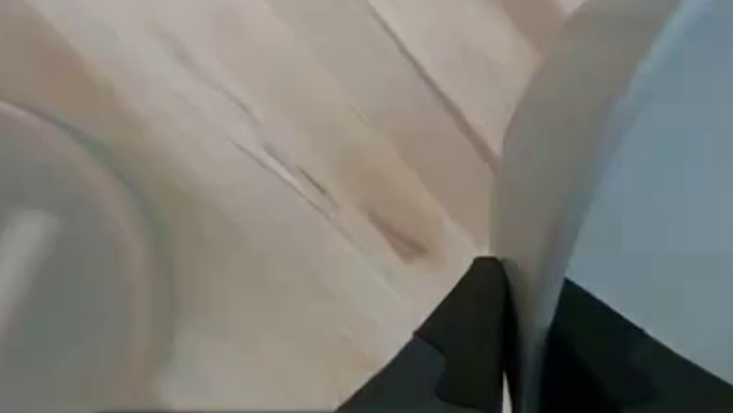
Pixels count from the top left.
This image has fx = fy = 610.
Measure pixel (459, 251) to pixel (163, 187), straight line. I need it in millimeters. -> 161 millimeters
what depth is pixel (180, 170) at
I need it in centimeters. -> 32.7 centimeters
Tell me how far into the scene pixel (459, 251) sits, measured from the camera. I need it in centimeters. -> 34.3 centimeters
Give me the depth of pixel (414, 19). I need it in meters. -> 0.332 meters
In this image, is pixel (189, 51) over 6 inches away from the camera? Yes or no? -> yes
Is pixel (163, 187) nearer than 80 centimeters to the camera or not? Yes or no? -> yes
